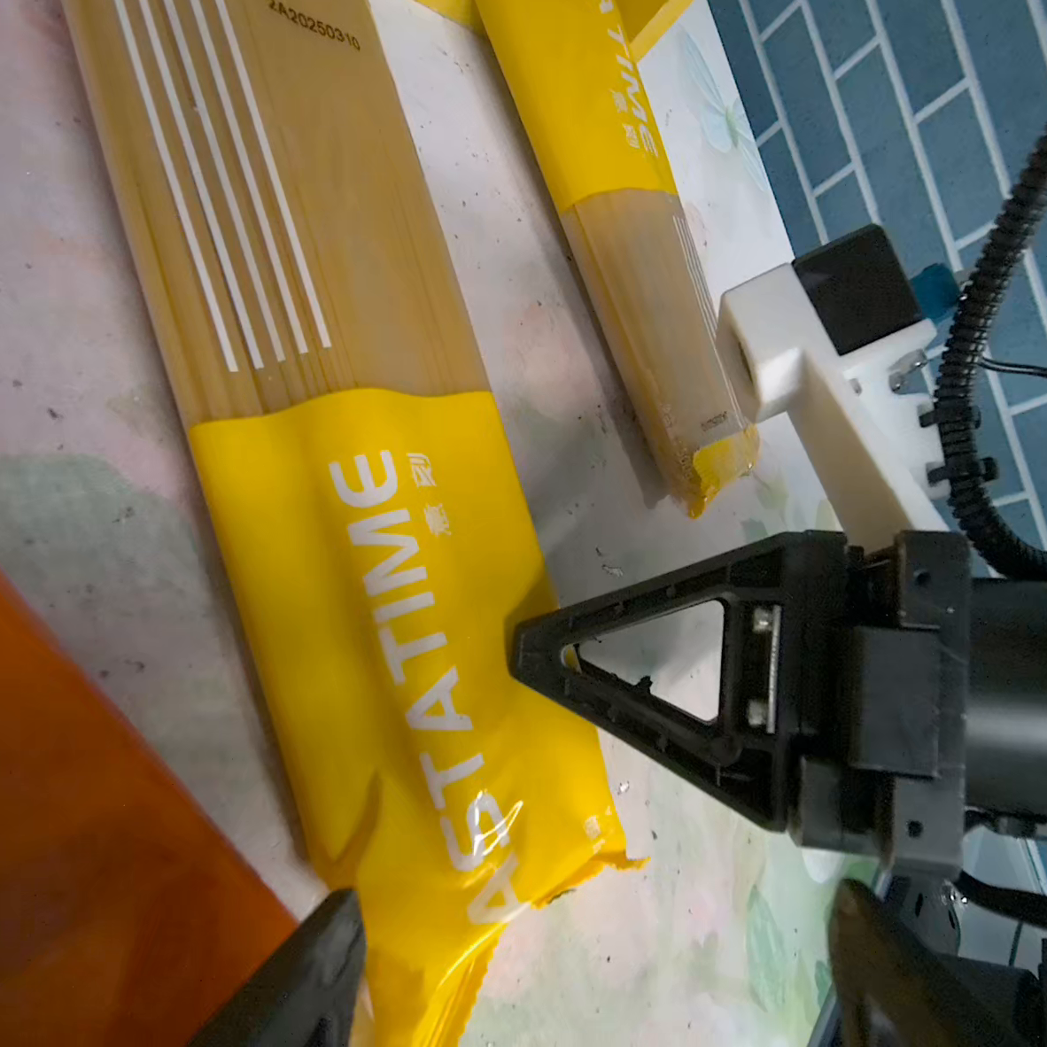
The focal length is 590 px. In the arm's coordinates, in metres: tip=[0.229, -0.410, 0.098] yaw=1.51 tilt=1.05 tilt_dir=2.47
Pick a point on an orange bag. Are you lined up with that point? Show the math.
Orange bag: at (10, 889)
Where the gripper would land if it went straight down: (417, 878)
Error right in the image ≈ -0.065 m
Error up in the image ≈ 0.004 m
Image right, in the arm's axes = (cos(yaw), sin(yaw)) = (cos(1.51), sin(1.51)) = (0.061, 0.998)
Image up, in the arm's axes = (-sin(yaw), cos(yaw)) = (-0.998, 0.061)
Move = error right × image right + error up × image up = -0.065 × (0.061, 0.998) + 0.004 × (-0.998, 0.061) = (-0.008, -0.065) m
Target = tip + move = (0.229, -0.410) + (-0.008, -0.065) = (0.221, -0.475) m
Length of the move = √((-0.008)² + (-0.065)²) = 0.065 m
Lined up (within 0.02 m)? 0.065 ≥ 0.02, so no
